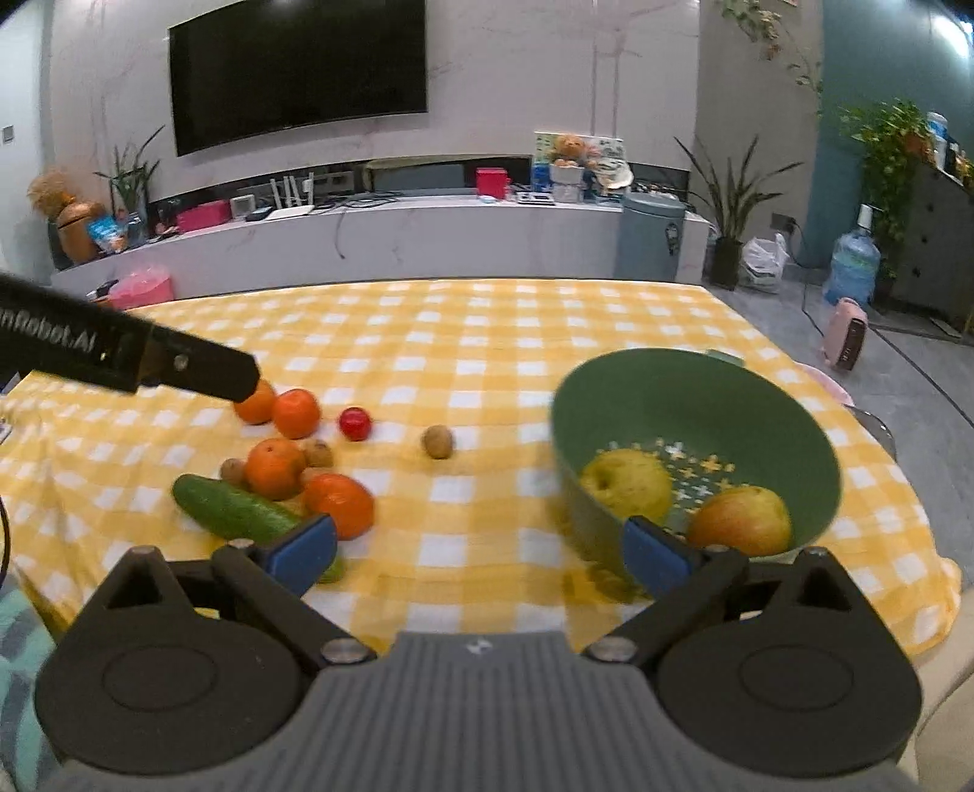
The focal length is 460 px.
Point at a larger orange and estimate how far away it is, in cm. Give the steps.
Pixel: (339, 496)
Endpoints: (312, 478), (369, 528)
Apparent size = √((369 − 312)² + (528 − 478)²) = 76 px
True size ≈ 4.9 cm
Distance from the camera = focal length × true size ÷ apparent size = 460 × 4.9 ÷ 76 = 29.7 cm
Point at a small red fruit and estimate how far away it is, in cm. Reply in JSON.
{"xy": [353, 421], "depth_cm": 36.8}
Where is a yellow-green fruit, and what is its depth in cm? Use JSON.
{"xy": [630, 482], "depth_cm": 24.6}
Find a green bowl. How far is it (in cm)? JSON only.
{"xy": [718, 424], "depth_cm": 33.4}
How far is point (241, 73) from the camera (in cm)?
137.9
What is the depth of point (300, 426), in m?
0.365
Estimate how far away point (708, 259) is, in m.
1.874
